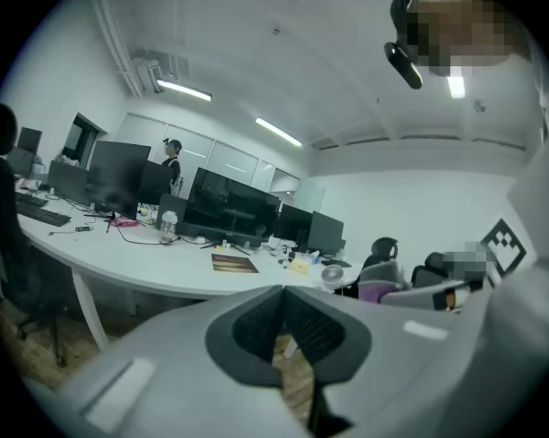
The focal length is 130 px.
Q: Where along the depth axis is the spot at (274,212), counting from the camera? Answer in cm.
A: 104.2 cm.
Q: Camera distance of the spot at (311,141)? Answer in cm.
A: 326.5 cm.
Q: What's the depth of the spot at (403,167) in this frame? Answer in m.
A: 1.971 m.
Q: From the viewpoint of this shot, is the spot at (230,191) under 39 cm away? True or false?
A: False.
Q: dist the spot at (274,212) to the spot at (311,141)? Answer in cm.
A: 316.7 cm.
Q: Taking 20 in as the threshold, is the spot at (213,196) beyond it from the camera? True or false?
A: True.
